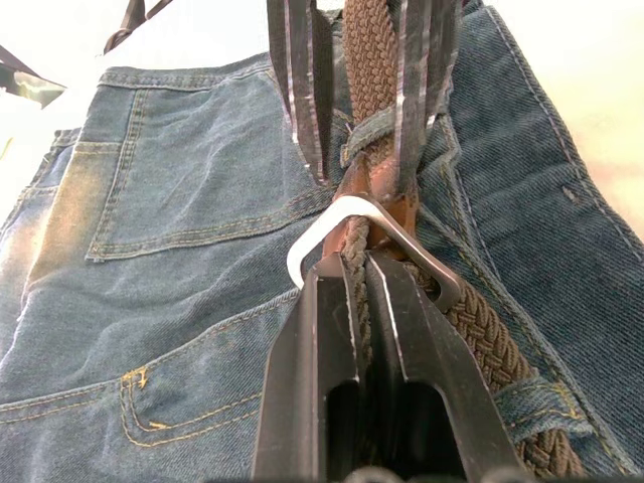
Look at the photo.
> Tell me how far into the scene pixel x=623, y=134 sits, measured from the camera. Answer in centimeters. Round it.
13 centimeters
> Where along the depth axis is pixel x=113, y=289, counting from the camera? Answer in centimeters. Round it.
22 centimeters
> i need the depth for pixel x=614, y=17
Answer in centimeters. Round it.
16 centimeters
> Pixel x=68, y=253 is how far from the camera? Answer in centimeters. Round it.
26 centimeters
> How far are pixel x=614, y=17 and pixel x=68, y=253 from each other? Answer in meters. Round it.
0.32 meters
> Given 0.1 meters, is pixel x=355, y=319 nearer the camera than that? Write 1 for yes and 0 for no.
1
